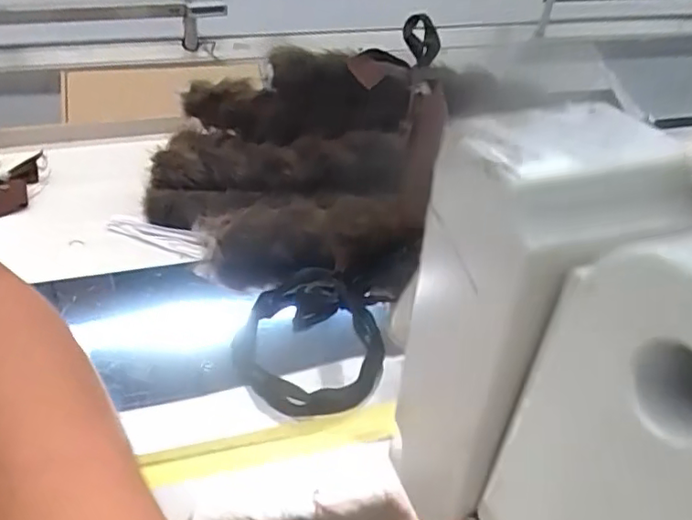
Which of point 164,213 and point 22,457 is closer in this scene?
point 22,457

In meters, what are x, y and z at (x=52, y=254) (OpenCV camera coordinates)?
(-0.275, -0.006, 0.538)

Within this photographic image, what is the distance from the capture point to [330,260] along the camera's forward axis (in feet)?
1.602

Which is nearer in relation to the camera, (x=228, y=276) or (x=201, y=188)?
(x=228, y=276)

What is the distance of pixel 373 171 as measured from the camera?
1.719ft

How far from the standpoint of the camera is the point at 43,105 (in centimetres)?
95.0

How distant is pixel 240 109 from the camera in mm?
571

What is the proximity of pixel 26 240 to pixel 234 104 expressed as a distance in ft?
0.773

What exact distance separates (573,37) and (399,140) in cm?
99.1

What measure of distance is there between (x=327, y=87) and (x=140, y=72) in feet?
1.770

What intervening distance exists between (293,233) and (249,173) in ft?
0.272

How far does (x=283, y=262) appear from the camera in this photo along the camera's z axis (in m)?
0.492

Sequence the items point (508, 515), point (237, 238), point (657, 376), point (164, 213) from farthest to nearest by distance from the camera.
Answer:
1. point (164, 213)
2. point (237, 238)
3. point (508, 515)
4. point (657, 376)

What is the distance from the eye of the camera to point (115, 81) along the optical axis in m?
0.943

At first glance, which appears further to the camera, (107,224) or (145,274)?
(107,224)

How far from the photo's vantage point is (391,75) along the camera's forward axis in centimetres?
53.9

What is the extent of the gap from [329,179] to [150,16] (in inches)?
28.11

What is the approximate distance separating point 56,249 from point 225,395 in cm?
26.4

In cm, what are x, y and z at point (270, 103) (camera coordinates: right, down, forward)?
(-7.2, -14.5, 55.5)

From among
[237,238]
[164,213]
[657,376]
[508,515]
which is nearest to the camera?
[657,376]

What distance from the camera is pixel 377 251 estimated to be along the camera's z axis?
49.1cm

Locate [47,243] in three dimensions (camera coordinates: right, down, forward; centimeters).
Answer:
(-28.0, -1.5, 53.7)

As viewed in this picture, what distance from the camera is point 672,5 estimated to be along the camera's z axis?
4.284 feet
